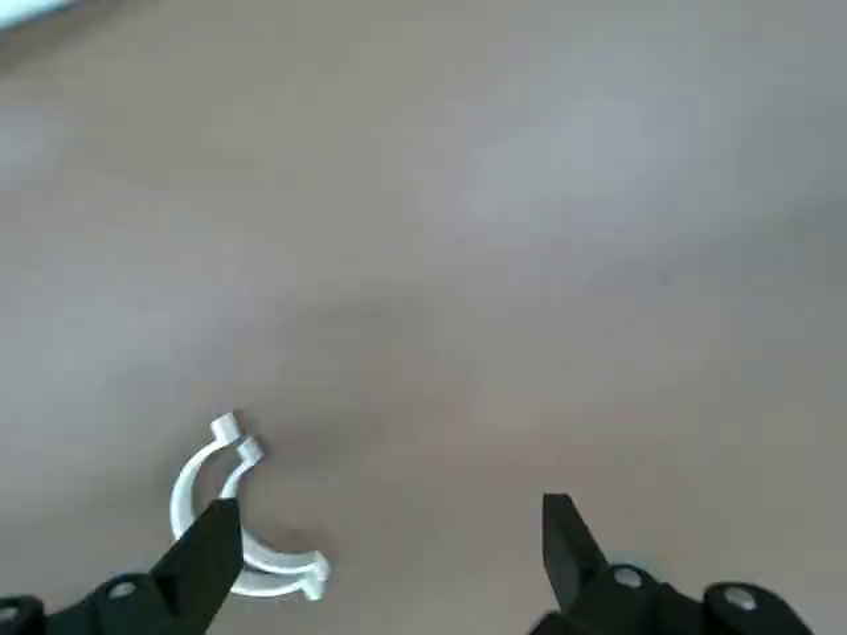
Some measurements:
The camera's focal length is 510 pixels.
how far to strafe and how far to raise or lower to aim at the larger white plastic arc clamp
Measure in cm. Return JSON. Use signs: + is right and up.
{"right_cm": -13.1, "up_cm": -23.4}
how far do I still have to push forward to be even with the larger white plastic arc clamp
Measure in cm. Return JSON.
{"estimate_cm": 31.8}
